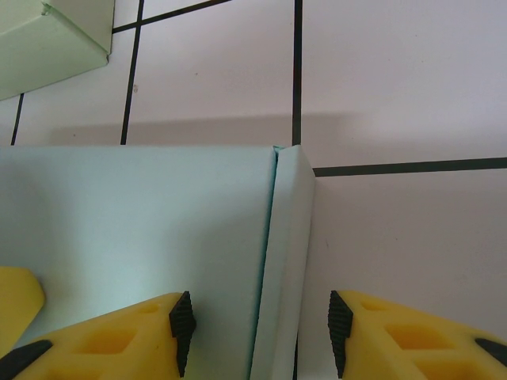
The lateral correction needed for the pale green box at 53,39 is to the left.
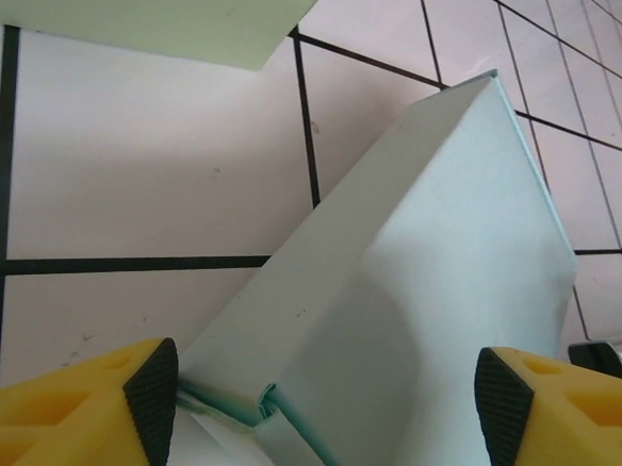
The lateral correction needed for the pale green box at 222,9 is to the left.
